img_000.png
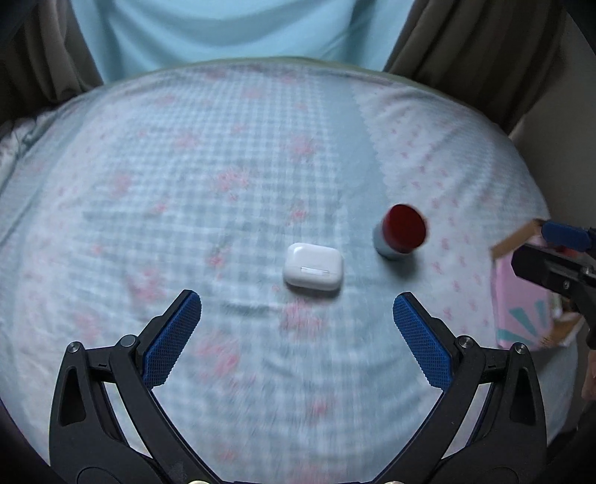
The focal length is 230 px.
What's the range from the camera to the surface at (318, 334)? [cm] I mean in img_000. 20.0 cm.
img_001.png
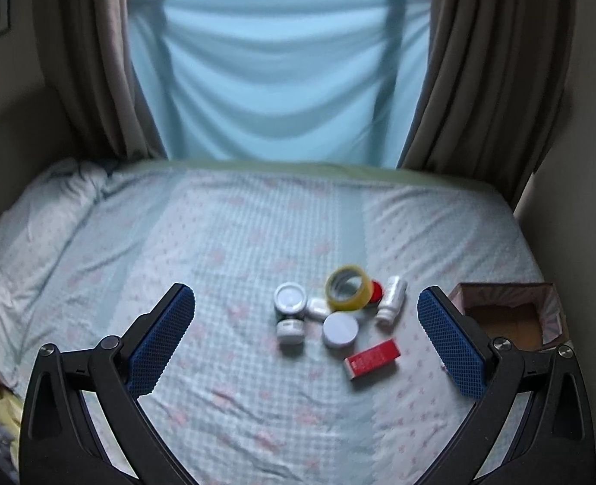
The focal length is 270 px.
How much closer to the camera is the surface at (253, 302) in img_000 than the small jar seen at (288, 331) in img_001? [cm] 28.2 cm.
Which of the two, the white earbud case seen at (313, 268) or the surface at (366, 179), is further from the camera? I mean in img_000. The surface at (366, 179).
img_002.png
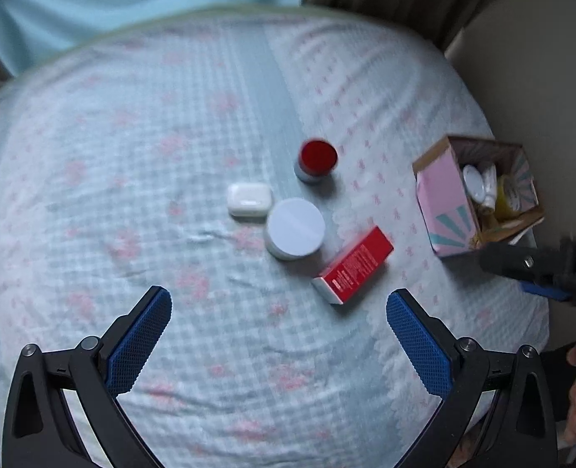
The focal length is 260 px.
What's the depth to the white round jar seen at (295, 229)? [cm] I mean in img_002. 29.4 cm.
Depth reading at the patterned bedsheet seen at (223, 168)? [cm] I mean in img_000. 27.4 cm.
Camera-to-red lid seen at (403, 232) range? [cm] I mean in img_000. 22.1 cm.
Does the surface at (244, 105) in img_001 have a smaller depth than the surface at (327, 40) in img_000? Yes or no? No.
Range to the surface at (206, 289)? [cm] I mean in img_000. 20.5 cm.
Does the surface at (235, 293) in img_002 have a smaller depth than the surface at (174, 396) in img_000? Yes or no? No.
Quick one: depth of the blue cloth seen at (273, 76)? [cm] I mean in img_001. 87.1 cm.
